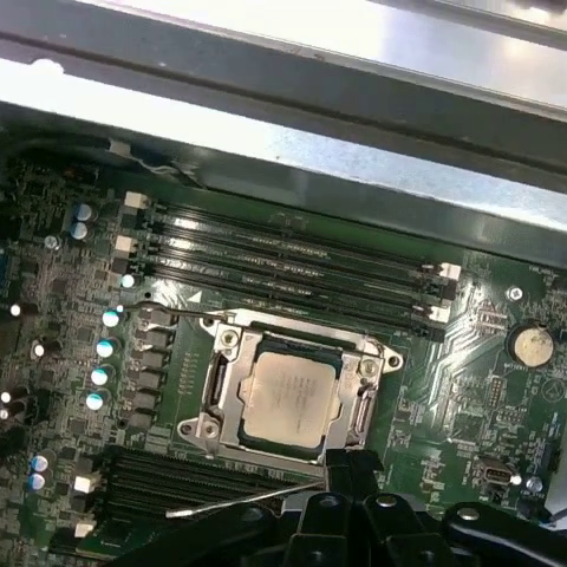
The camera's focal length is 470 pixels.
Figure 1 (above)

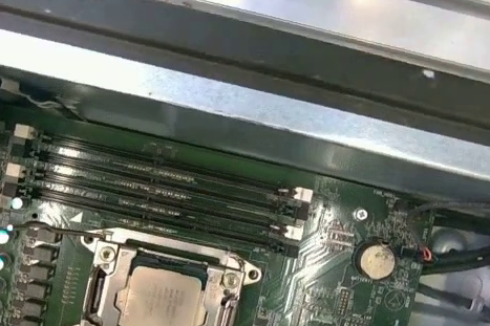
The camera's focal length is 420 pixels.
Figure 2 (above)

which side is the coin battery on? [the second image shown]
right
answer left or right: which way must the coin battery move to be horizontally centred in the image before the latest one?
left
